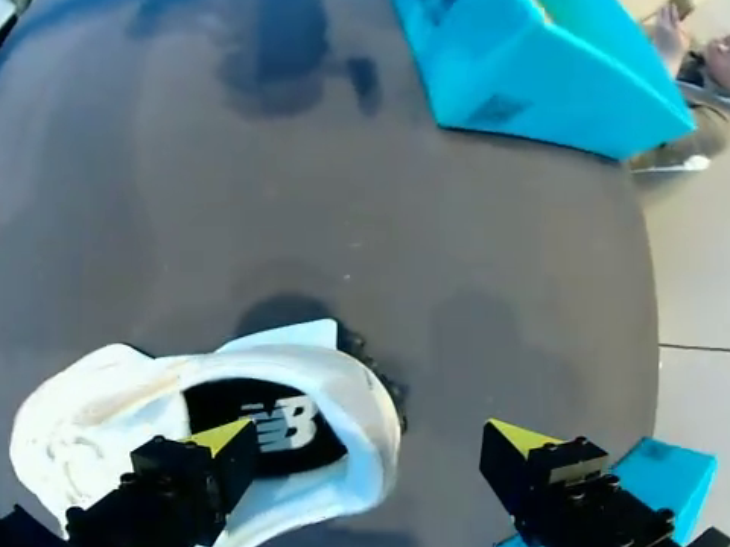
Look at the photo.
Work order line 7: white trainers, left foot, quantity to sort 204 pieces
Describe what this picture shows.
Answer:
A gripper with yellow-topped black fingers reaches over a dark tabletop holding a white shoe and a bright blue box-like object, with part of a person visible at the edge.
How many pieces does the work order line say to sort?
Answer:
The work order says to sort 204 pieces.
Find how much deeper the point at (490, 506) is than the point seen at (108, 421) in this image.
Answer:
Roughly 134mm.
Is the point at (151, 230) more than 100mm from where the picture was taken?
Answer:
yes
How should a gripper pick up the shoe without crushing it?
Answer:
Grip the opening's rim gently
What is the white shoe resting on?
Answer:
A dark round table
